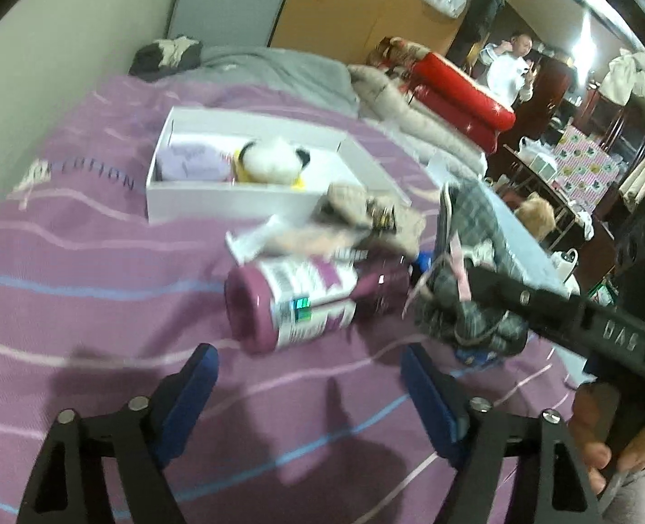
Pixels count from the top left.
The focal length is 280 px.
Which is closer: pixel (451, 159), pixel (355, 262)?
Pixel (355, 262)
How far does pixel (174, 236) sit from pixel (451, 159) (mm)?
1028 millimetres
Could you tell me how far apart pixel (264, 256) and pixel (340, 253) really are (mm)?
56 millimetres
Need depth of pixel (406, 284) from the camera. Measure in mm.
215 millimetres
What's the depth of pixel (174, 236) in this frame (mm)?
188 millimetres
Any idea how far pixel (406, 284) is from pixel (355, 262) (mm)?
54 millimetres
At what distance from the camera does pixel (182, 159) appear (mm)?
205 millimetres
